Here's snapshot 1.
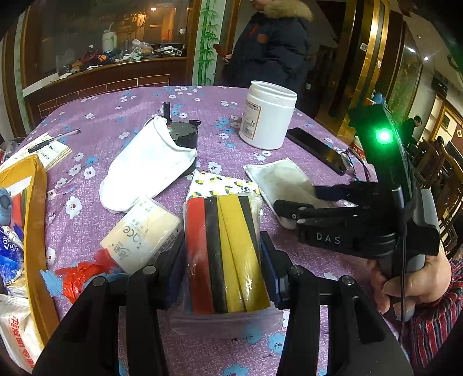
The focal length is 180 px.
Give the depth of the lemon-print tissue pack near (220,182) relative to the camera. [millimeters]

183

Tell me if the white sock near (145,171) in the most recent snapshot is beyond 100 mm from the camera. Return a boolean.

true

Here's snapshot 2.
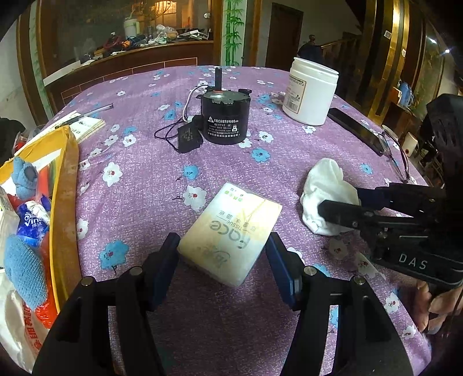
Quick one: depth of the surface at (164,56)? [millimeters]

792

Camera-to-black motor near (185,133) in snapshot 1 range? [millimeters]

197

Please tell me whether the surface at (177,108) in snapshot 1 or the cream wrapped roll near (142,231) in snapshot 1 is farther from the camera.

surface at (177,108) in snapshot 1

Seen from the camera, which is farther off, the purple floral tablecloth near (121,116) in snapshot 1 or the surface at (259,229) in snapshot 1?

purple floral tablecloth near (121,116) in snapshot 1

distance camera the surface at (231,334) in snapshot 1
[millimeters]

102

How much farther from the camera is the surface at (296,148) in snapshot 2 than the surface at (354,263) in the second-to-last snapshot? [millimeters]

59

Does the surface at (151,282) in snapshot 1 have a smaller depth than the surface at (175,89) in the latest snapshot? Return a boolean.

true

